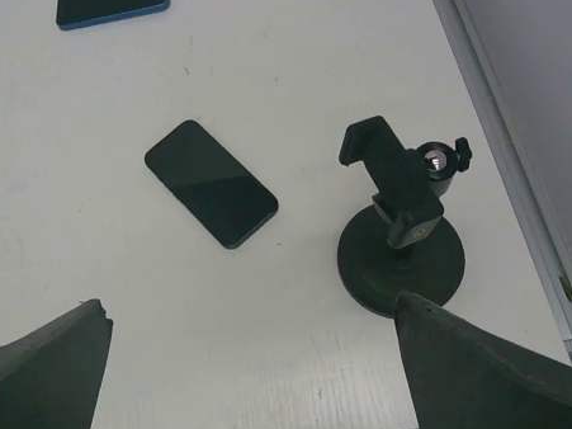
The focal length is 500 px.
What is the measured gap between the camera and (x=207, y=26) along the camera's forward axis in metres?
0.597

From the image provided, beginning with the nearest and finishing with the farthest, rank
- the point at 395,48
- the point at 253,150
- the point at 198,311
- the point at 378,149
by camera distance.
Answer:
the point at 378,149 < the point at 198,311 < the point at 253,150 < the point at 395,48

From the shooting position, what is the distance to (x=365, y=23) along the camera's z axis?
0.581 metres

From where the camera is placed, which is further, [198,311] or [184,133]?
[184,133]

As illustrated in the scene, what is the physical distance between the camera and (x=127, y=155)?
0.529 metres

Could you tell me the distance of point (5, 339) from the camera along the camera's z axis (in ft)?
1.483

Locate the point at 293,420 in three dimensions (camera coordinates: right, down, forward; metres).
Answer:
(0.006, 0.174, 0.408)

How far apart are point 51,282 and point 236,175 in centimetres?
21.3

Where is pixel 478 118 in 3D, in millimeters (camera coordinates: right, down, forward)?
(196, -97, 523)

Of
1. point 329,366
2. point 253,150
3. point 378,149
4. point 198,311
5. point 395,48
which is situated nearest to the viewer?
point 378,149

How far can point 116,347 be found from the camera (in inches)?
17.41

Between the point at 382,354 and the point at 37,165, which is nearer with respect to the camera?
the point at 382,354

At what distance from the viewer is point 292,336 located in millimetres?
437

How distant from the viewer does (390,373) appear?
1.374ft

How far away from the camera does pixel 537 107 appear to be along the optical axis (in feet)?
1.651

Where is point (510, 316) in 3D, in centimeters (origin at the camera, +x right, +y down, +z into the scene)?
(19.3, 8.8, 43.2)

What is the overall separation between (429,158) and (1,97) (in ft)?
1.689

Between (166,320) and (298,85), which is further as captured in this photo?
(298,85)

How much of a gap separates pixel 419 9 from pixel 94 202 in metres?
0.420

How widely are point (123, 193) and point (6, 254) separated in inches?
5.31

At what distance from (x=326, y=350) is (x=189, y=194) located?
204mm

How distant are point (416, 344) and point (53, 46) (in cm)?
62.1

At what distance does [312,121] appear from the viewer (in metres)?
0.530
